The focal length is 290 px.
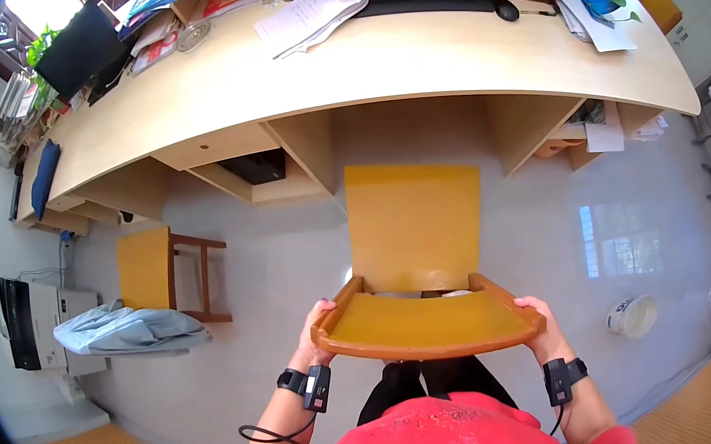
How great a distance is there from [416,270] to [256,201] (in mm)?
834

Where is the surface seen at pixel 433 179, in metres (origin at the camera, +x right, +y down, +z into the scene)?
(0.199, -0.108, 0.720)

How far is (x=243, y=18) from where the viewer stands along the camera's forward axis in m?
0.657

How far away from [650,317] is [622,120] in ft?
2.903

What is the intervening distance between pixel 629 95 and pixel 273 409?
1.078 m

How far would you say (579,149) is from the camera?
0.995 meters

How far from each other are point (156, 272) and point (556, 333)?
1147 mm

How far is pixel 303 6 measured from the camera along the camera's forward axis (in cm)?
61.8

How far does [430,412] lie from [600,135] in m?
1.048

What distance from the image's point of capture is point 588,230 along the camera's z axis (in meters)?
2.781

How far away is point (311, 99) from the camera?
0.591m

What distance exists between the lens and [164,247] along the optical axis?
88.0 centimetres

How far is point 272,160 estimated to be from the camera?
1.083 metres

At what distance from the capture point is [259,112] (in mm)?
620

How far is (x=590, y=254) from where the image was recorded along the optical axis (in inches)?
113.97

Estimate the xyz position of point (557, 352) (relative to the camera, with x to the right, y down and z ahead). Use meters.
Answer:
(0.292, 0.201, 0.322)

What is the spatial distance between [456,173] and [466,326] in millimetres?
447

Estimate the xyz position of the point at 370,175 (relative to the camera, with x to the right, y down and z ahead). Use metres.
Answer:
(0.039, -0.122, 0.767)
